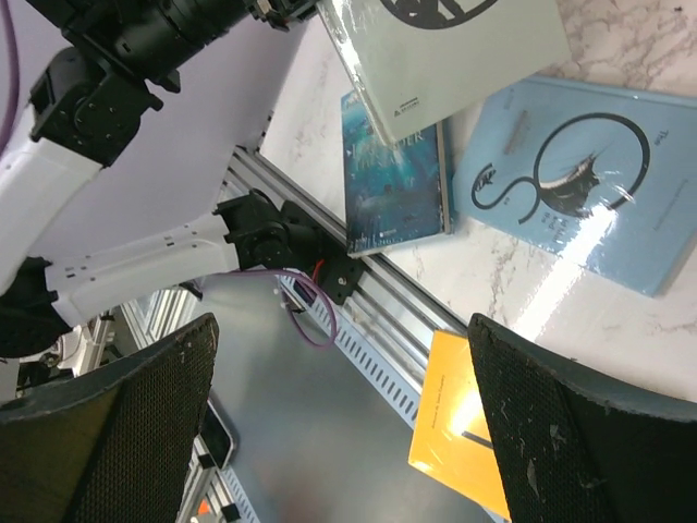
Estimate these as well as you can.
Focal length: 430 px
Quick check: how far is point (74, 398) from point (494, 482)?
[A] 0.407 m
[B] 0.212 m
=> A
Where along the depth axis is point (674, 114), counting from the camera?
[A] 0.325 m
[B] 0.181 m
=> A
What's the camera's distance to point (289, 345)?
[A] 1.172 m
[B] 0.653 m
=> B
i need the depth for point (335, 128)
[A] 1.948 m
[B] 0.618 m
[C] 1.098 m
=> B
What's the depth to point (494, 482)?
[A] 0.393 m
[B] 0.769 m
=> A
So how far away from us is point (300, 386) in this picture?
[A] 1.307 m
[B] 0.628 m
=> B
